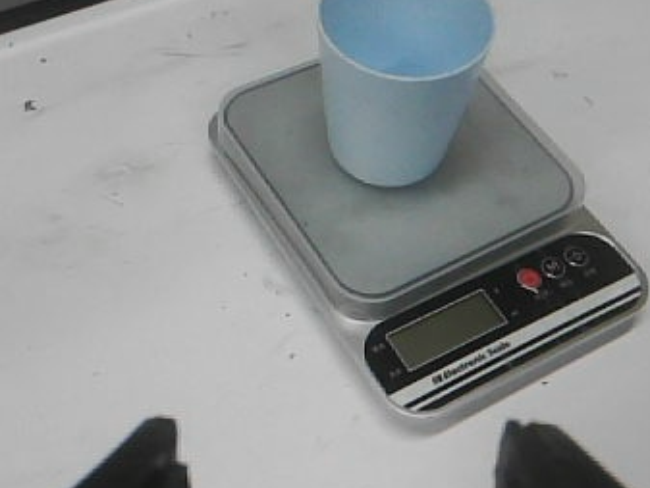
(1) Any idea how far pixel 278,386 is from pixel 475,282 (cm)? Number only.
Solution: 10.2
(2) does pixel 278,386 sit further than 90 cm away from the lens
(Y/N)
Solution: N
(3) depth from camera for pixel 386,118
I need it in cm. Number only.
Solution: 39.6
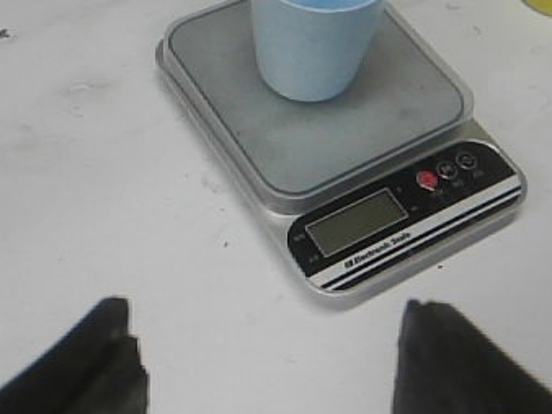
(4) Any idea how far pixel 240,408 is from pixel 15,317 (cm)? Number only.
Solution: 12.2
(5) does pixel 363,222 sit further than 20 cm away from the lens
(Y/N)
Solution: Y
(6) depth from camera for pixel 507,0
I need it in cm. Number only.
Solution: 56.1
